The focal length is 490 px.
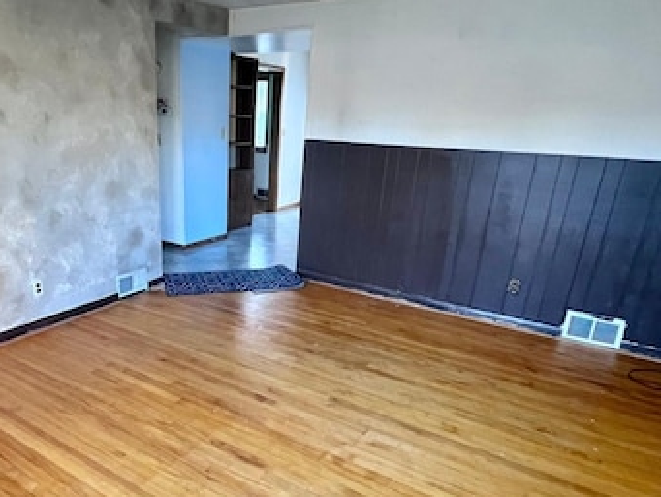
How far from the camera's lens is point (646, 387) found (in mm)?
3392

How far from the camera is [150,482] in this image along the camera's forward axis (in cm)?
196

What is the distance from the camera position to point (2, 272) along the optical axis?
3.07 meters

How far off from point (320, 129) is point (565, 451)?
3316 millimetres

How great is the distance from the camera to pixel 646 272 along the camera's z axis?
12.5ft

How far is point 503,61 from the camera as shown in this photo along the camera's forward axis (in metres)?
4.10

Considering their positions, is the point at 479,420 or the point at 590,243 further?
the point at 590,243

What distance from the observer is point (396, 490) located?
2133 millimetres

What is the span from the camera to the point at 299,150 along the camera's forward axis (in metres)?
9.04

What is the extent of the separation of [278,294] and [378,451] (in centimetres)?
233

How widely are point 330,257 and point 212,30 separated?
240 centimetres

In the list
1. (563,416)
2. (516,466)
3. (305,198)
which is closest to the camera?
(516,466)

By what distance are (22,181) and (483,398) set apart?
3293 millimetres

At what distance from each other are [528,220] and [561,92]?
3.00 ft

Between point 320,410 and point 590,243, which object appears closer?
point 320,410

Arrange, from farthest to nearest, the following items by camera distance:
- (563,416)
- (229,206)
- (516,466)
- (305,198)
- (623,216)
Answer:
1. (229,206)
2. (305,198)
3. (623,216)
4. (563,416)
5. (516,466)

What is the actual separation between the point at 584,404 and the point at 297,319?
2.00 meters

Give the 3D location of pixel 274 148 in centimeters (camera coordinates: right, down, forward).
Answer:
(-101, -157, 829)

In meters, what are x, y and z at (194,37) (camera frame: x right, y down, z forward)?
(-1.44, -2.10, 5.17)

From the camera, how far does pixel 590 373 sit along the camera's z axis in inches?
138

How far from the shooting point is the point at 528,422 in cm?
282

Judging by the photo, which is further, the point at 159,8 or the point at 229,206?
the point at 229,206

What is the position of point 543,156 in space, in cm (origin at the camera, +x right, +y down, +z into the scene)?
(153, -63, 407)
